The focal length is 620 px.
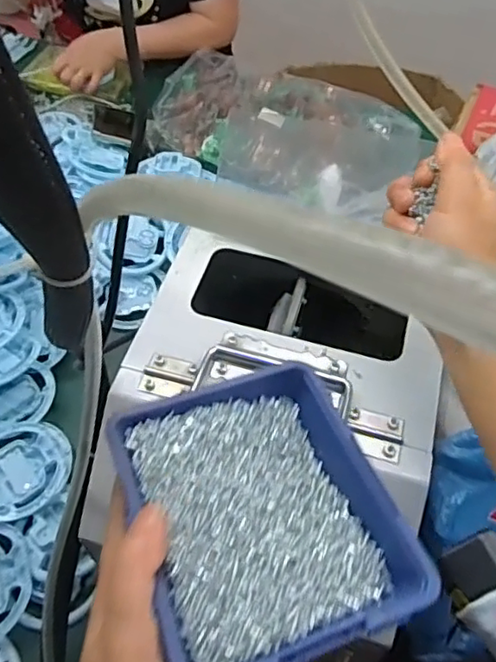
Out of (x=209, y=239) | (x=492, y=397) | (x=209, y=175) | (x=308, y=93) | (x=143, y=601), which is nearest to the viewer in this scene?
(x=143, y=601)

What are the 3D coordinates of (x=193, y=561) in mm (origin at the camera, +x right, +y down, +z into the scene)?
(-25, 102, 294)

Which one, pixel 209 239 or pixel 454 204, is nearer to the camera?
pixel 454 204

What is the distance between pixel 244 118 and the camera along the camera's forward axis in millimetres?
922

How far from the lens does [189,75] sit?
42.64 inches

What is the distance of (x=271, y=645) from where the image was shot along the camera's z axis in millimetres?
274

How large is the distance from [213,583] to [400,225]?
230 millimetres

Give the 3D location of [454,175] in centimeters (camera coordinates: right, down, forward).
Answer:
(12.2, -9.4, 36.4)

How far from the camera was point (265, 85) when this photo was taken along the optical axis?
1.03 metres

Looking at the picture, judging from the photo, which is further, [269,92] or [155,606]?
[269,92]

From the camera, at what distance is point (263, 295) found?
542 mm

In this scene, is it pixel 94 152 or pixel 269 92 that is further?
pixel 269 92

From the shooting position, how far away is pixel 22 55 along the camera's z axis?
1.16m

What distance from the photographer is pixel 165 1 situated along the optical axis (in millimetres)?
1094

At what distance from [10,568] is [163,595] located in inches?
16.23

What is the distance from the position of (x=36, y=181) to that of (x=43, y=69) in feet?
3.78

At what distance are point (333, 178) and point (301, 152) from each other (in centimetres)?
41.1

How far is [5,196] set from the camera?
0.12 meters

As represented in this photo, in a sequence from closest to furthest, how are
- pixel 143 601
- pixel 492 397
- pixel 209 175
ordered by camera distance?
pixel 143 601 < pixel 492 397 < pixel 209 175

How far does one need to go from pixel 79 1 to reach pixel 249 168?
1.830ft

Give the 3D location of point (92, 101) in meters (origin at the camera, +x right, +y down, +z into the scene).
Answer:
(-0.284, -0.421, 1.086)

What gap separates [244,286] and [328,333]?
0.323 feet

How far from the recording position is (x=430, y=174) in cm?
37.7
